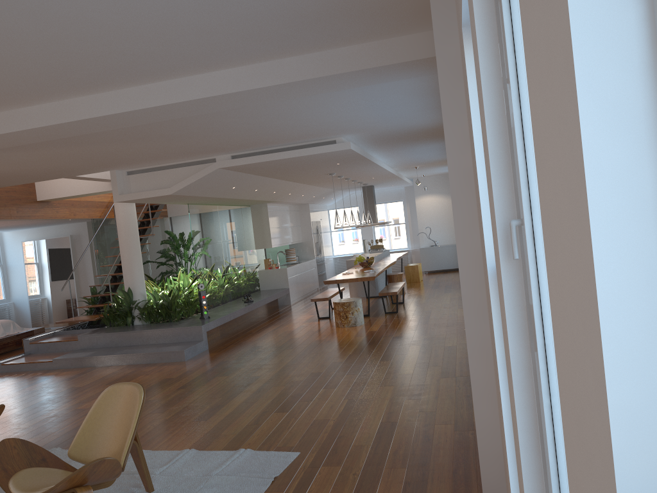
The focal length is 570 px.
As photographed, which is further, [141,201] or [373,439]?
[141,201]

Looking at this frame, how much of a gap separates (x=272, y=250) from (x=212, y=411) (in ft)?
28.2

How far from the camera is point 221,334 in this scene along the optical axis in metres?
9.56

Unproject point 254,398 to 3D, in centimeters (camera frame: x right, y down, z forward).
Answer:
(-73, 149, 557)

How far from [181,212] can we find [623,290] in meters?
13.7

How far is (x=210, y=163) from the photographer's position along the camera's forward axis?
770cm

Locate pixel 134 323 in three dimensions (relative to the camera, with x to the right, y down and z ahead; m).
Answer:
(-3.15, 1.25, 9.24)

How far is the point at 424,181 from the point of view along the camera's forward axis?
16168mm

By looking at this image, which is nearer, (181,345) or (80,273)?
(181,345)

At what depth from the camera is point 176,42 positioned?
3468 mm

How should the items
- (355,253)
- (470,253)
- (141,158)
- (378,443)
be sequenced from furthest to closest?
(355,253), (141,158), (378,443), (470,253)

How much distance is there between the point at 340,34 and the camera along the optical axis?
12.0 ft

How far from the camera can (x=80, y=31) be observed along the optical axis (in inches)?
123

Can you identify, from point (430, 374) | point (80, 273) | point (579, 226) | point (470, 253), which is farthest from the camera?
point (80, 273)

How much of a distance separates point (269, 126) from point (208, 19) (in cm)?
282

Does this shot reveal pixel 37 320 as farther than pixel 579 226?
Yes

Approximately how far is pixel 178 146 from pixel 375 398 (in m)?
3.63

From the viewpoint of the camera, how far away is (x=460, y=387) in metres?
5.16

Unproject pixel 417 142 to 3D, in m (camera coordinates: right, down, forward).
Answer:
(1.35, -1.58, 8.65)

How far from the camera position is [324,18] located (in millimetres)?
3357

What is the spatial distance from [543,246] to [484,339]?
6.26 ft

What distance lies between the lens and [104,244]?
1133cm

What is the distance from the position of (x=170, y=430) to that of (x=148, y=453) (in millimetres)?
517
